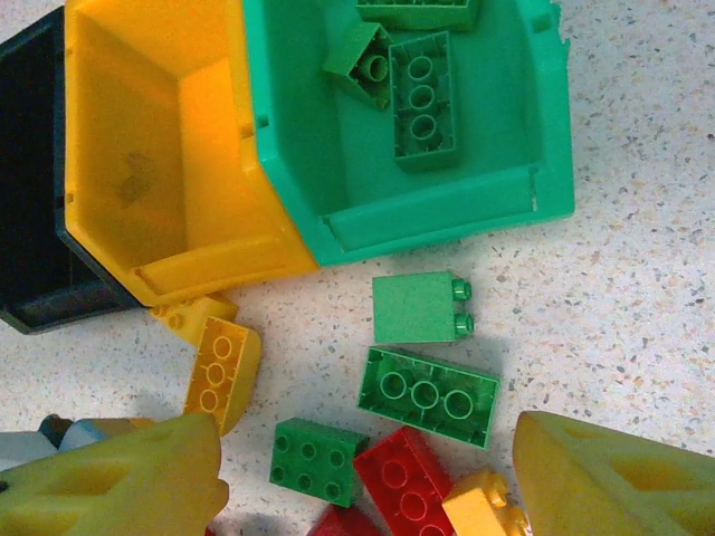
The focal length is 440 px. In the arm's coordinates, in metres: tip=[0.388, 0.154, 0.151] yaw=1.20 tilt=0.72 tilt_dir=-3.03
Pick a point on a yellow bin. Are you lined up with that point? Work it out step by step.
Yellow bin: pixel (169, 146)
Where the gripper would land, going straight down: (463, 386)
Error right in the picture ≈ -0.190 m
Error up in the picture ≈ 0.155 m
Picture right, in the arm's axes = (cos(yaw), sin(yaw)) = (cos(1.20), sin(1.20)) = (0.362, 0.932)
Picture up, in the arm's axes = (-sin(yaw), cos(yaw)) = (-0.932, 0.362)
Move = error right * picture right + error up * picture up = -0.190 * (0.362, 0.932) + 0.155 * (-0.932, 0.362) = (-0.213, -0.121) m
Goal = tip + move = (0.388, 0.154) + (-0.213, -0.121) = (0.175, 0.033) m
Distance to move = sqrt((-0.213)^2 + (-0.121)^2) = 0.245 m
Lined up (within 0.02 m)? 0.245 >= 0.02, so no
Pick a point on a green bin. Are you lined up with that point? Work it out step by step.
Green bin: pixel (447, 213)
Where the gripper would land, going straight down: (463, 386)
Error right in the picture ≈ 0.000 m
Error up in the picture ≈ 0.076 m
Picture right, in the arm's axes = (cos(yaw), sin(yaw)) = (cos(1.20), sin(1.20)) = (0.362, 0.932)
Picture up, in the arm's axes = (-sin(yaw), cos(yaw)) = (-0.932, 0.362)
Move = error right * picture right + error up * picture up = 0.000 * (0.362, 0.932) + 0.076 * (-0.932, 0.362) = (-0.071, 0.028) m
Goal = tip + move = (0.388, 0.154) + (-0.071, 0.028) = (0.317, 0.182) m
Distance to move = sqrt((-0.071)^2 + 0.028^2) = 0.076 m
Lined up (within 0.02 m)? 0.076 >= 0.02, so no
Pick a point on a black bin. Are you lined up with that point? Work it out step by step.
Black bin: pixel (28, 168)
Where the gripper would land, going straight down: (463, 386)
Error right in the picture ≈ -0.312 m
Error up in the picture ≈ 0.153 m
Picture right, in the arm's axes = (cos(yaw), sin(yaw)) = (cos(1.20), sin(1.20)) = (0.362, 0.932)
Picture up, in the arm's axes = (-sin(yaw), cos(yaw)) = (-0.932, 0.362)
Move = error right * picture right + error up * picture up = -0.312 * (0.362, 0.932) + 0.153 * (-0.932, 0.362) = (-0.256, -0.235) m
Goal = tip + move = (0.388, 0.154) + (-0.256, -0.235) = (0.132, -0.081) m
Distance to move = sqrt((-0.256)^2 + (-0.235)^2) = 0.348 m
Lined up (within 0.02 m)? 0.348 >= 0.02, so no
